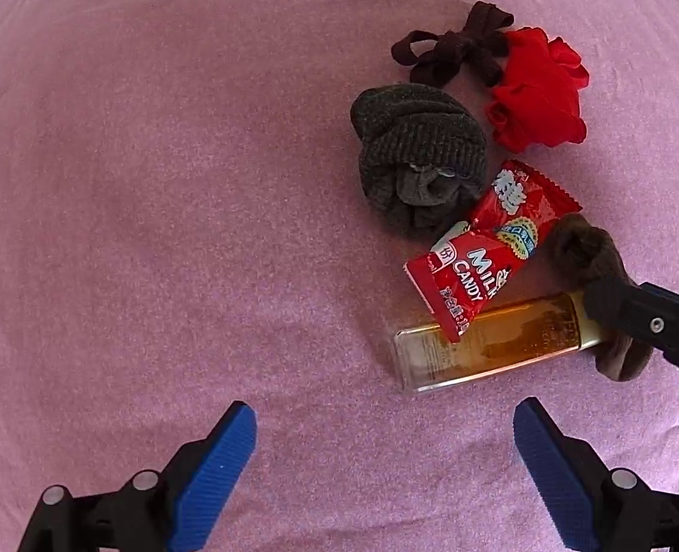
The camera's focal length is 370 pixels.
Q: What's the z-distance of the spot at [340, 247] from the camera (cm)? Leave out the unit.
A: 17.2
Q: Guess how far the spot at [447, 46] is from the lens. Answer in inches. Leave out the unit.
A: 6.2
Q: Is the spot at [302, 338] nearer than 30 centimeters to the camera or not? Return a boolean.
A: true
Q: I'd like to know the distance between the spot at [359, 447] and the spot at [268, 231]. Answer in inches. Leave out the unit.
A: 4.3
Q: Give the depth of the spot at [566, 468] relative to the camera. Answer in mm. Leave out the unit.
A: 67
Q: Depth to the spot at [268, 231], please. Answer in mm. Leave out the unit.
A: 174
